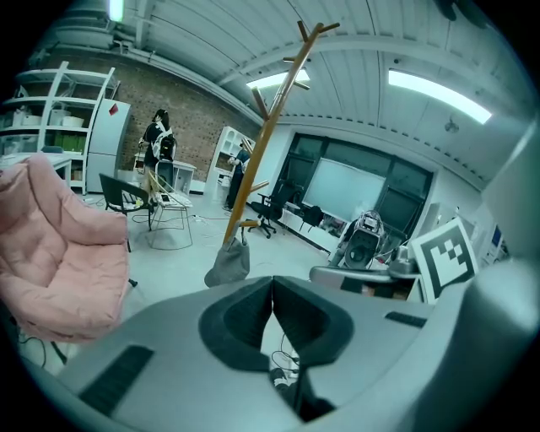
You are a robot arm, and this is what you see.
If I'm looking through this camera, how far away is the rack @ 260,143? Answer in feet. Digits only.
1.1

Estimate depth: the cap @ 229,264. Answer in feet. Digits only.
1.1

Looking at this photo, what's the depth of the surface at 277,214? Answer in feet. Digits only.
7.4

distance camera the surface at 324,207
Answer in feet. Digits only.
9.3

